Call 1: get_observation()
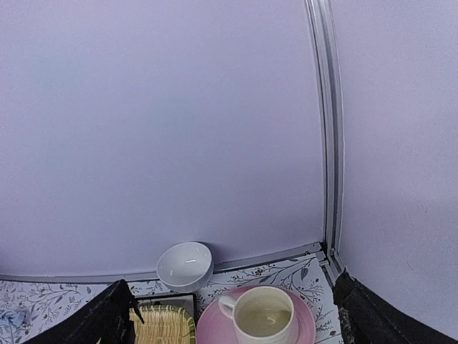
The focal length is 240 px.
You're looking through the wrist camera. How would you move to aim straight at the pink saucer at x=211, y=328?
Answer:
3.3 cm to the left / 31.0 cm down
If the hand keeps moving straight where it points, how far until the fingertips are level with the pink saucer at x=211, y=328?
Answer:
around 14.9 cm
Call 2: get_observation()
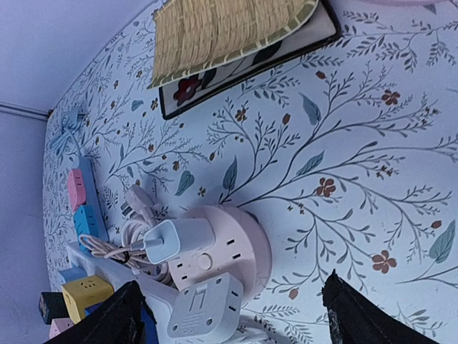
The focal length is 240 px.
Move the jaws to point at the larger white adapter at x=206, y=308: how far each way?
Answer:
1.8 cm to the left / 7.1 cm down
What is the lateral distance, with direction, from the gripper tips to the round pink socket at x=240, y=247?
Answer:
0.7 cm to the right
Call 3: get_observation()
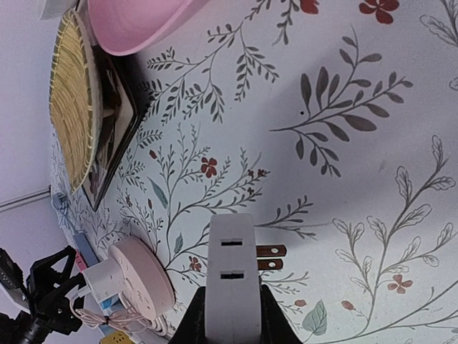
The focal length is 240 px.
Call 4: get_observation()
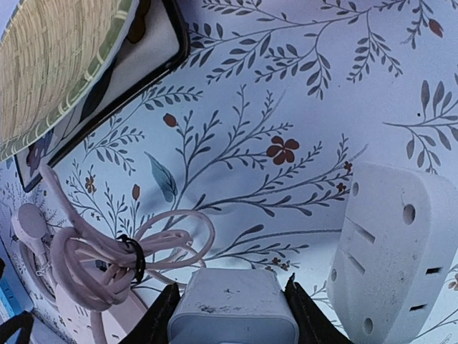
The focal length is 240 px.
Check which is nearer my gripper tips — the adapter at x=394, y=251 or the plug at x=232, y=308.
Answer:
the plug
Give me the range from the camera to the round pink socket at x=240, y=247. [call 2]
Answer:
around 18.7 cm
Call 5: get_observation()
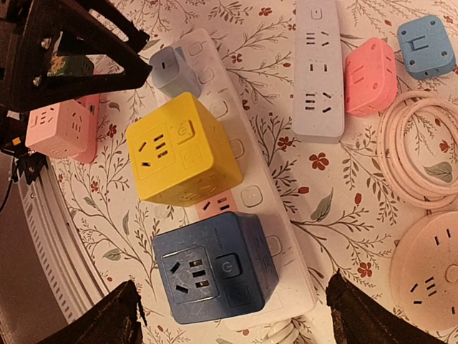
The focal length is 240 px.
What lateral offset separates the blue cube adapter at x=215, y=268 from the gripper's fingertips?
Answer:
0.9 cm to the left
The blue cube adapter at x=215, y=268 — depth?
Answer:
around 12.8 cm
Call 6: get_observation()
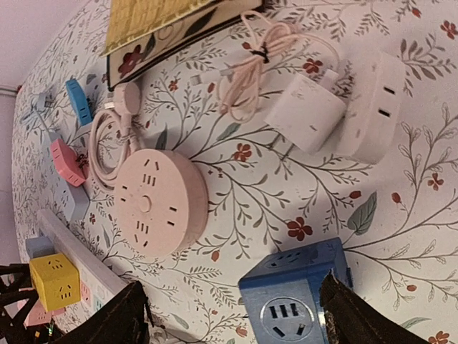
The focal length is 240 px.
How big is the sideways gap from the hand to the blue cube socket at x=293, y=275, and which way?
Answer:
3.3 cm to the right
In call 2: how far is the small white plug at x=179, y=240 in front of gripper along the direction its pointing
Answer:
around 6.8 cm
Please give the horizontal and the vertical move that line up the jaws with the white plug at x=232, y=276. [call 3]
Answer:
0.1 cm to the left / 2.7 cm up
